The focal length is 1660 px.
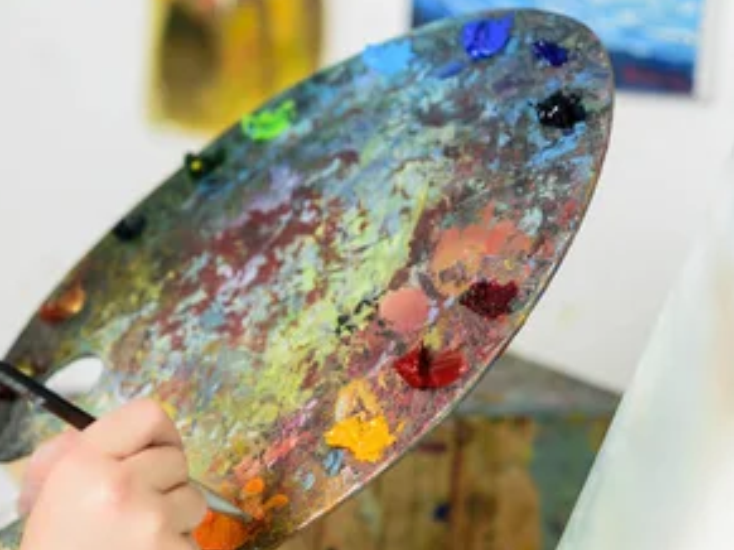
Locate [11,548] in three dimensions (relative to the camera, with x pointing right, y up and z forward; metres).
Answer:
(-0.20, -0.15, 0.90)

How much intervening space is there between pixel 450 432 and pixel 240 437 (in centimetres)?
52

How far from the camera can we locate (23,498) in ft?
3.14

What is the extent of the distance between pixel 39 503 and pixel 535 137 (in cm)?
31

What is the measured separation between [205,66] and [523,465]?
902 millimetres

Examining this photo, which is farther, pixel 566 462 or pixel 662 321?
pixel 566 462

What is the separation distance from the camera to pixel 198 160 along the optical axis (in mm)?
1059

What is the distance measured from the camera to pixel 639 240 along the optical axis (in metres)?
1.58

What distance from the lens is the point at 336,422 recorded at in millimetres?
799

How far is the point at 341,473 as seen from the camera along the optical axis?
0.77m

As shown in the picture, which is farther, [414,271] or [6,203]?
[6,203]

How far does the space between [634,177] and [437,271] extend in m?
0.79

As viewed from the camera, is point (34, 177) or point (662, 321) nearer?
point (662, 321)

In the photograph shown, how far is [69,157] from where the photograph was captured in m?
2.43

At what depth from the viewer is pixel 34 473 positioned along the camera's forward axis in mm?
953

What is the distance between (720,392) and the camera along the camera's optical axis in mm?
523

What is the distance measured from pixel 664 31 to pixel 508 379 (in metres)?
0.34

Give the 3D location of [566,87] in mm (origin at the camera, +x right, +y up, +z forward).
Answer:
(100, 94, 847)

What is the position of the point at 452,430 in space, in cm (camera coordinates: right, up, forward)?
(7, -13, 135)

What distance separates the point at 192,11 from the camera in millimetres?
2144

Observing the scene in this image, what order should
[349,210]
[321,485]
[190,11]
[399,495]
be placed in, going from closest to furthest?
[321,485], [349,210], [399,495], [190,11]

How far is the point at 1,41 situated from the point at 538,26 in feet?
5.97

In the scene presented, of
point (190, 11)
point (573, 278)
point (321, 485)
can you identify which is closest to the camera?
point (321, 485)
